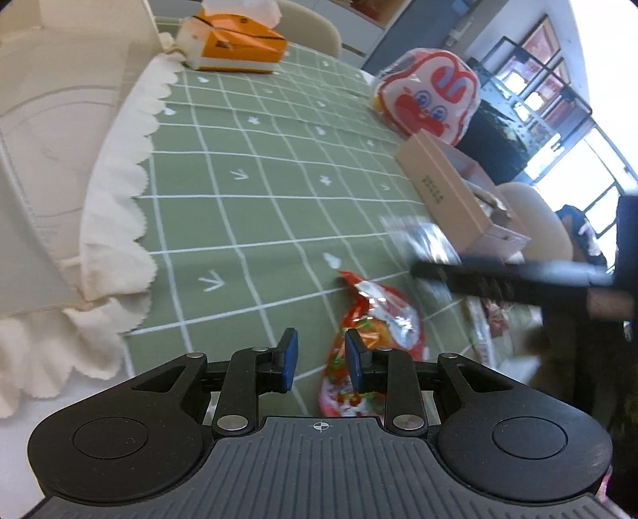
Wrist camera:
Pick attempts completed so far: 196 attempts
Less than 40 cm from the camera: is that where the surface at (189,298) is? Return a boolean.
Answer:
True
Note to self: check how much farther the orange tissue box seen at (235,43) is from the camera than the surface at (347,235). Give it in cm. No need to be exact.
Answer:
About 5 cm.
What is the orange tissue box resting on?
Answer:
The green checked tablecloth
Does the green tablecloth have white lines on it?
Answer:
Yes, white lines cross it in a grid.
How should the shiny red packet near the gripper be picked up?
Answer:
Gently, without crushing it
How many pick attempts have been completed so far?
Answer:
196 attempts
